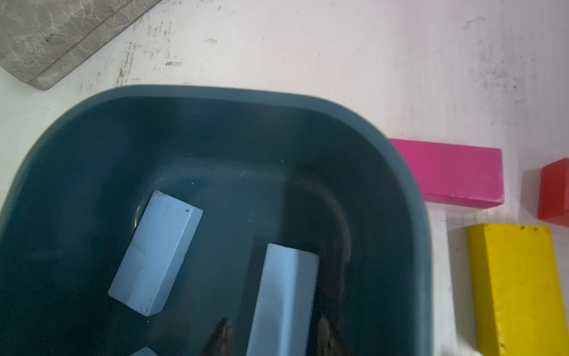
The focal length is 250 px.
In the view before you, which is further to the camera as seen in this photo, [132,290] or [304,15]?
[304,15]

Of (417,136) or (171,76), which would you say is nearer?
(417,136)

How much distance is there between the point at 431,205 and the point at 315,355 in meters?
0.103

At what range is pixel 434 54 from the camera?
17.1 cm

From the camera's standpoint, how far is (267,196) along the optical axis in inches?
6.09

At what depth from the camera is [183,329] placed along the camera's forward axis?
0.140 m

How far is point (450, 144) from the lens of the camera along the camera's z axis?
139 mm

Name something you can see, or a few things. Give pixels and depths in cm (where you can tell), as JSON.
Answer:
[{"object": "dark teal tub", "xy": [219, 91]}, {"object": "blue building block", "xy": [282, 316], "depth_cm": 12.2}]

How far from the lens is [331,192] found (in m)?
0.145

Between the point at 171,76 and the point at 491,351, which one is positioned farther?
the point at 171,76

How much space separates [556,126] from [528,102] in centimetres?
1.9

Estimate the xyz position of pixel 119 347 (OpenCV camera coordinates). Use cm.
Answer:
(-9.9, 9.5, 14.1)

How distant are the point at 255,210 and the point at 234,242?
0.023 m

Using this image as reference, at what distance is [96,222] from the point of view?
0.140m

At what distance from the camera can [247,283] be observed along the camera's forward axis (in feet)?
0.468

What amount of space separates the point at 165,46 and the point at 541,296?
0.275 metres

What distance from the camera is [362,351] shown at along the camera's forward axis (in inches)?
4.60

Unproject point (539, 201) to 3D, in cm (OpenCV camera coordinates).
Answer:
(14.0, 1.2, 14.0)
